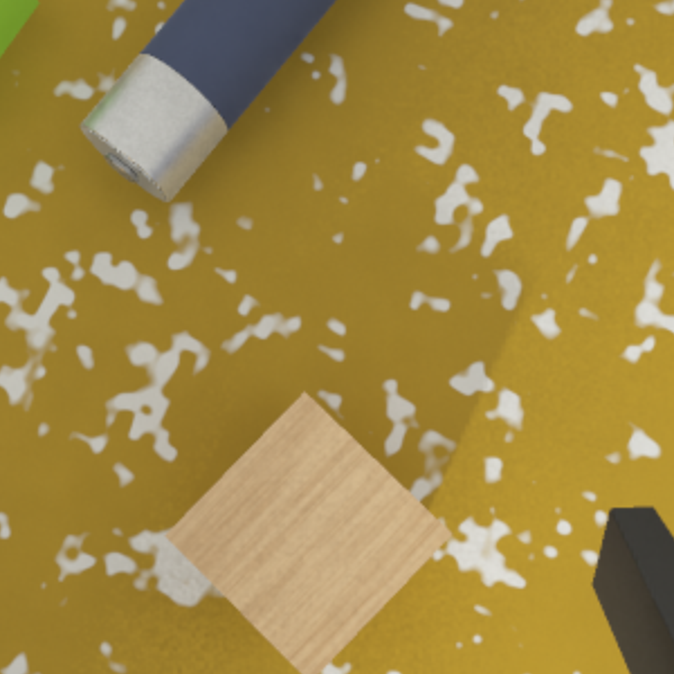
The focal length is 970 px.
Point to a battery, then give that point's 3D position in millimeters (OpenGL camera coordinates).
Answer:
(248, 14), at (-16, 56, -168)

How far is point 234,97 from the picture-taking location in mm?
171

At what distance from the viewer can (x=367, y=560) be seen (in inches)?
5.82

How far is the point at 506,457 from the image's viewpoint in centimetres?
18.2

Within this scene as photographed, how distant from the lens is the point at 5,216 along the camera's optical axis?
18.2 cm

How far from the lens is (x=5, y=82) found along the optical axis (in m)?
0.186

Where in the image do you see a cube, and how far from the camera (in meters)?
(308, 535), 0.148 meters

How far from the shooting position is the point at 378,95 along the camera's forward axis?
18.9 cm

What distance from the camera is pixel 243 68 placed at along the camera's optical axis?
170mm

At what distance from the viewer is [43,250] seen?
7.16 inches
